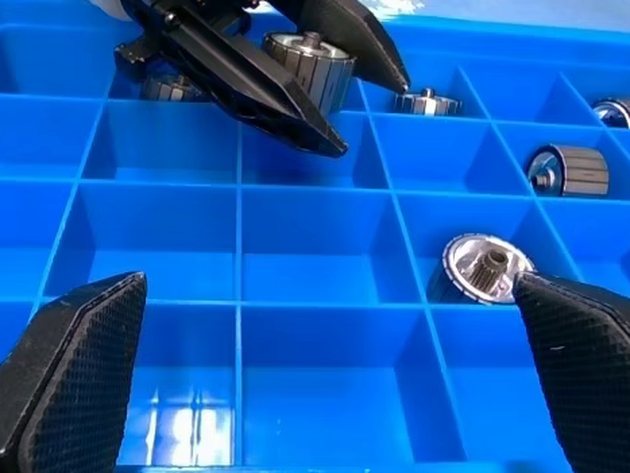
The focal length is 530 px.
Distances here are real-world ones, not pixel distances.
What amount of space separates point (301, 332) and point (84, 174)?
9.5 cm

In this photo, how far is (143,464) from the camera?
146mm

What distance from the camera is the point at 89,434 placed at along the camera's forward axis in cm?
7.0

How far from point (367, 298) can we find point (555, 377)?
0.359ft

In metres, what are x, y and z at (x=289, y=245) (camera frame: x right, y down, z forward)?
(-0.010, 0.004, 0.202)

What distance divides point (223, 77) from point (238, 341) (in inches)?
3.30

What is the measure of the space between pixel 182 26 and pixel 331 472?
0.142 m

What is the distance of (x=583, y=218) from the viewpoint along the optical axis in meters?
0.210

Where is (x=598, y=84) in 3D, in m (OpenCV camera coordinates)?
(0.142, -0.077, 0.276)

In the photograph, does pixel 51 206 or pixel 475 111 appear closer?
pixel 51 206

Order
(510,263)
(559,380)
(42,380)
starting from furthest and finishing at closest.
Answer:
(510,263) > (559,380) > (42,380)

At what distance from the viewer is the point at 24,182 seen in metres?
0.167

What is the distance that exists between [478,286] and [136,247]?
0.401 ft

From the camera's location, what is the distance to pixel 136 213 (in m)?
0.182

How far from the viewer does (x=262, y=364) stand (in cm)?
16.9

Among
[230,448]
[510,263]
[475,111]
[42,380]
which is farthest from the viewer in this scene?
[475,111]

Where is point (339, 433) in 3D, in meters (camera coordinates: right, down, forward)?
(0.007, 0.059, 0.160)

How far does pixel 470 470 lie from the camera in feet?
0.346

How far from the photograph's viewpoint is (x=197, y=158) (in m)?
0.225

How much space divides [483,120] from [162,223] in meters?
0.142

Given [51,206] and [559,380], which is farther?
[51,206]

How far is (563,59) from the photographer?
0.881 ft

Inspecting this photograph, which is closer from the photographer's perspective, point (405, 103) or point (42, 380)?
point (42, 380)
